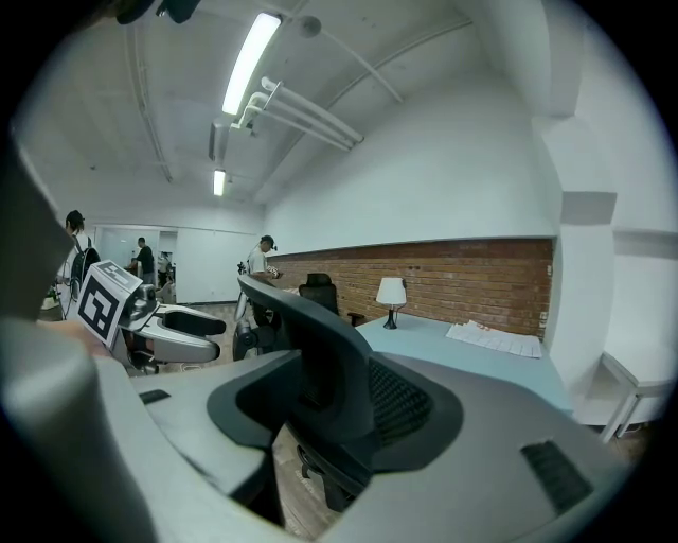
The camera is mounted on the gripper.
### i need the depth for the spot at pixel column 363, row 292
Roughly is fine.
1.7 m

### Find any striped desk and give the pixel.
not in view

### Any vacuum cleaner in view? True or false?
false

